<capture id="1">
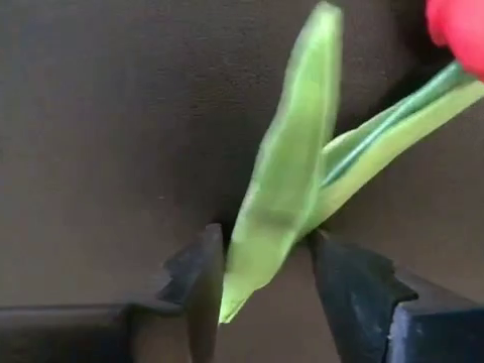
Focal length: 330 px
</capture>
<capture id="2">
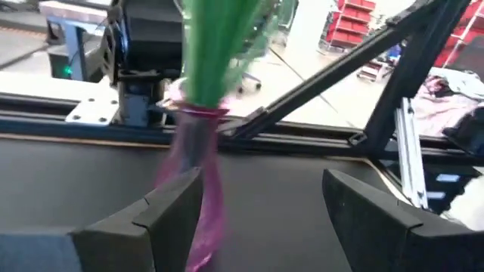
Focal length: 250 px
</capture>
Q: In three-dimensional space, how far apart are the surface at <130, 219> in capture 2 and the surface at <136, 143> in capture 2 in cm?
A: 27 cm
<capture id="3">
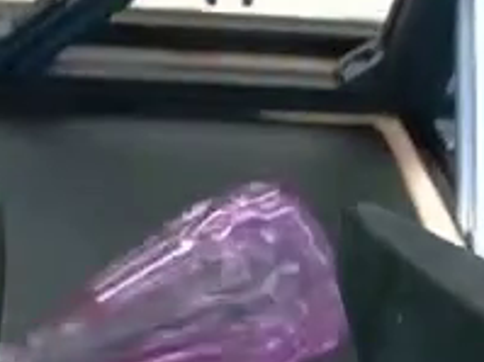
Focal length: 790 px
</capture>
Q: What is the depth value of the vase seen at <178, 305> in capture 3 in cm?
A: 28 cm
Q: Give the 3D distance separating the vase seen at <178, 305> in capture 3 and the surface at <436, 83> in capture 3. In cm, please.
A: 23 cm
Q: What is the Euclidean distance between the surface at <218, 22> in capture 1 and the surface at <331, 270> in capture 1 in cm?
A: 7 cm
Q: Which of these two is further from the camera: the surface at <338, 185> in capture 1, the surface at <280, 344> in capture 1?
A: the surface at <280, 344> in capture 1
